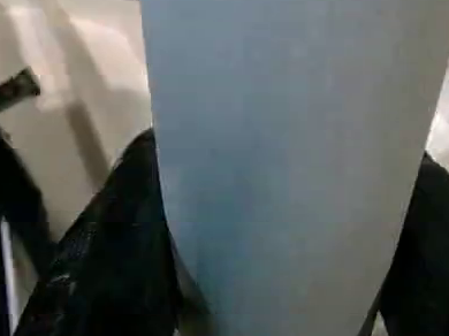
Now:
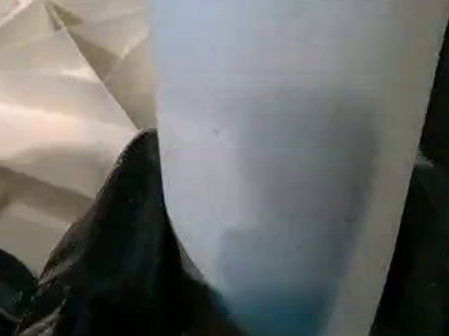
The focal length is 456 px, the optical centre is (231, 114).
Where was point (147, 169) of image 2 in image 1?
on the gripper
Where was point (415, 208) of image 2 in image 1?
on the gripper
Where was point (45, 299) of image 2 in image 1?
on the gripper
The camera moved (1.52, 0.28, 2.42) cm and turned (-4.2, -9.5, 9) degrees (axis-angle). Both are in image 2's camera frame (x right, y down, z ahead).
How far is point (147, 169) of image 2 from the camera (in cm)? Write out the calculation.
Match in image 1: it moves with the camera, so can't triangulate
Estimated depth ≈ 7.5 cm
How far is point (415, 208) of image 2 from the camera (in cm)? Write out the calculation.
Match in image 1: it moves with the camera, so can't triangulate
Estimated depth ≈ 7.1 cm
